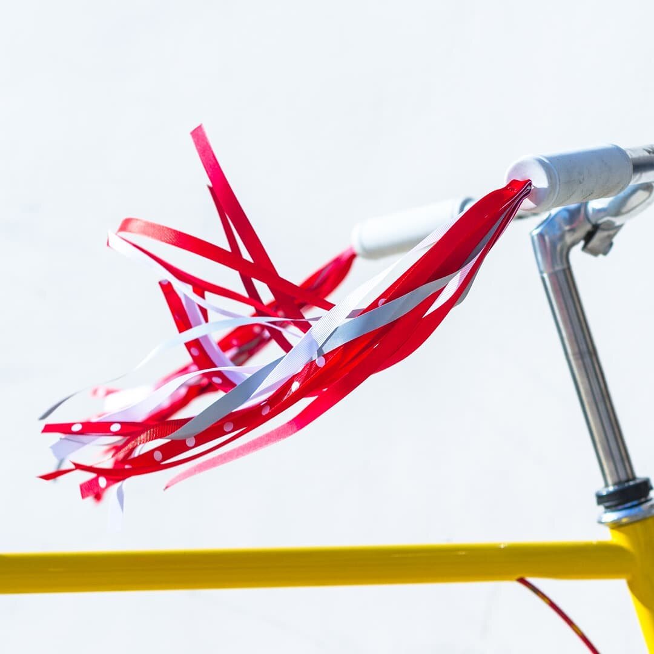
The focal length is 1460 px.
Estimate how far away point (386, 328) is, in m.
0.86
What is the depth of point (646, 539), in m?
1.03
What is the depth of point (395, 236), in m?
1.16
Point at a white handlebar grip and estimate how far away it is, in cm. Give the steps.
Position in the image: (573, 177)
Opposite edges: (507, 180), (633, 168)
Size in pixels = √((633 - 507)² + (180 - 168)²) = 127 px
Actual size ≈ 7.8 cm
Distance from the camera = focal length · actual size / size in pixels = 1460 · 7.8 / 127 = 89.7 cm
